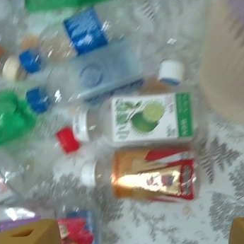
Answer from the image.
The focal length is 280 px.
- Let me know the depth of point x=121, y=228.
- Approximately 13.6in.
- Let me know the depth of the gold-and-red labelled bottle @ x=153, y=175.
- Approximately 11.5in.
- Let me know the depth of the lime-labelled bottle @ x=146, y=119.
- Approximately 12.7in.
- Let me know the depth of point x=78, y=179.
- Approximately 14.3in.
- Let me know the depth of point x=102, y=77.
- Approximately 12.8in.
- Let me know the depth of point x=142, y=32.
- Approximately 13.9in.
